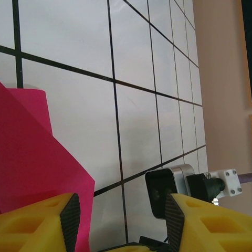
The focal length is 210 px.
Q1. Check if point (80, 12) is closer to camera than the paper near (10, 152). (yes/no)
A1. No

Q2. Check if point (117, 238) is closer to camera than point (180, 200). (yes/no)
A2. No

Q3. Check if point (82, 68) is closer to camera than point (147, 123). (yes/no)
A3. Yes

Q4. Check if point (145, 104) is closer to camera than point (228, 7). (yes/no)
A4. Yes

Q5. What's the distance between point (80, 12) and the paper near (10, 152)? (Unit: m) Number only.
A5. 0.130

